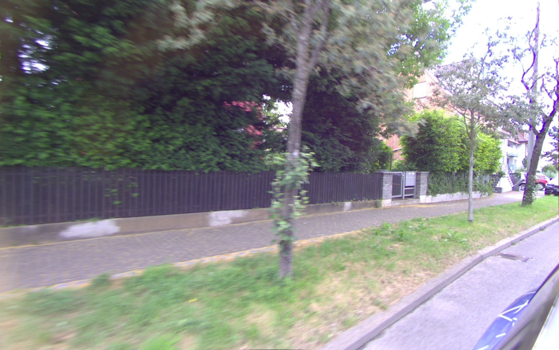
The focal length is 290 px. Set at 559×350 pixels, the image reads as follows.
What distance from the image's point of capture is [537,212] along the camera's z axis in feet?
33.3

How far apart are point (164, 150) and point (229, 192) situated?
1.71 metres

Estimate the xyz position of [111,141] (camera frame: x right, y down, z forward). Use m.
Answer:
(-2.78, -0.49, 4.89)

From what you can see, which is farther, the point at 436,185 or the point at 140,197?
the point at 436,185

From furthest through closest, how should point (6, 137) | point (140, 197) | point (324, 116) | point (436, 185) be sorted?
point (436, 185) > point (324, 116) > point (140, 197) > point (6, 137)

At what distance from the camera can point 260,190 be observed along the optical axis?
8082 mm

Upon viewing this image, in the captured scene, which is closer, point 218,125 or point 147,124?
point 147,124

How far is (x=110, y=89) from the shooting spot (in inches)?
185

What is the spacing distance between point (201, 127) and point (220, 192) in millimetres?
1409

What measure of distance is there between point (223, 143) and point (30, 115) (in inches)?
131

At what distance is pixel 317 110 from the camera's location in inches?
307

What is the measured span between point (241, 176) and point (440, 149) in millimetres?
9472

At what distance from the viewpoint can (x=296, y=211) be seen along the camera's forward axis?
25.5 ft

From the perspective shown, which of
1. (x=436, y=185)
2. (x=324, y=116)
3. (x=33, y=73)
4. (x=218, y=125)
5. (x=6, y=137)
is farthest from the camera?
(x=436, y=185)

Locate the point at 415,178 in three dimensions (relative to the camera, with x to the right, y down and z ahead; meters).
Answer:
(5.75, 0.26, 11.91)

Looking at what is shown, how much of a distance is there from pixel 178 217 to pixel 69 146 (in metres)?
2.18

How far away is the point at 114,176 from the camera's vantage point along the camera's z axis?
5.20 meters

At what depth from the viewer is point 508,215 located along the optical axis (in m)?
9.22

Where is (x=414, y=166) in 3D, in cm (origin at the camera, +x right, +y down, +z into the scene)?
(602, -24, 1251)

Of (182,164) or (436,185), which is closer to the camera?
(182,164)

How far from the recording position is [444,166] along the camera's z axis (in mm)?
12287

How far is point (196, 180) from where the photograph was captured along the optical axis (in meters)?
7.15

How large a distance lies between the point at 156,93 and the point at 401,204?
9110 mm
